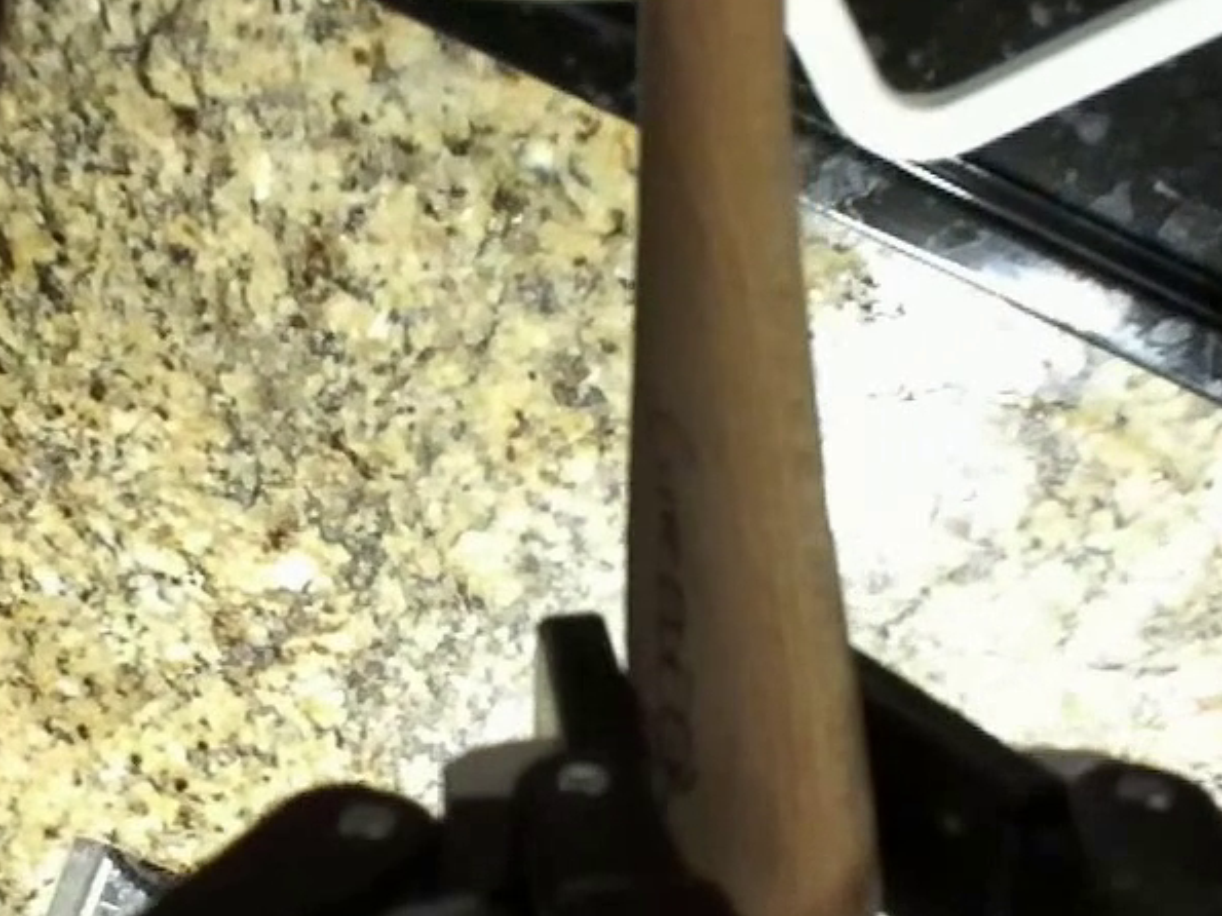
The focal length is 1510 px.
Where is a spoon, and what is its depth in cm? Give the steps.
Pixel: (723, 352)
Edge pixels: (634, 453), (820, 438)
Size in pixels = √((820 − 634)² + (453 − 438)²) = 187 px
True size ≈ 1.8 cm
Distance = focal length × true size ÷ size in pixels = 1510 × 1.8 ÷ 187 = 14.5 cm
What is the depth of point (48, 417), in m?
0.485
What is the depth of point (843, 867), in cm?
13.8
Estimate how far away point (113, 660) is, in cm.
54.8
